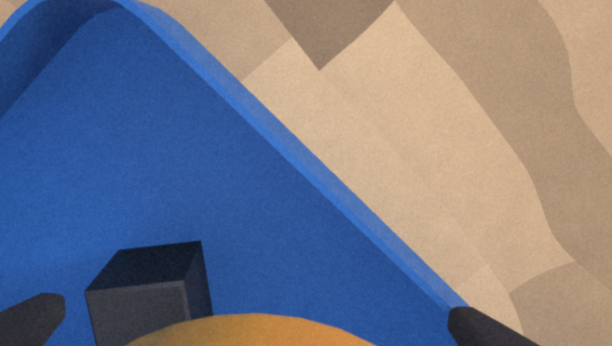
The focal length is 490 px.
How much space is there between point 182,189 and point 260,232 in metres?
0.031

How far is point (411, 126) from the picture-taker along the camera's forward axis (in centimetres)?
16.8

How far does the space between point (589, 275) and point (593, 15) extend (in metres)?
0.092

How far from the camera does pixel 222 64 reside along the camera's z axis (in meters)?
0.159

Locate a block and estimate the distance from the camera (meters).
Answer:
(147, 293), 0.139 meters

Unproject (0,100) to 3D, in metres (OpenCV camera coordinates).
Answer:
(-0.095, -0.022, 0.145)

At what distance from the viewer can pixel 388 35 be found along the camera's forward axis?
0.525 feet

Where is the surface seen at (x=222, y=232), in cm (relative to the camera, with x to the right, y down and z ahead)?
(-3.0, 2.1, 17.0)

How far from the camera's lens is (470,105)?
0.167m

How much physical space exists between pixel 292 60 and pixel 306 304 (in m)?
0.087

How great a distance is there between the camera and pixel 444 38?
16.1 cm

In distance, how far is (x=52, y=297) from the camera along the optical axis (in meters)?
0.126

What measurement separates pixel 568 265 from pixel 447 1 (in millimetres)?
104

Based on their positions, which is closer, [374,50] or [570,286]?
[374,50]

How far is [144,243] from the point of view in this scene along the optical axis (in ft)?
0.557

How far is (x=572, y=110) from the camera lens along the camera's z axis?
169mm
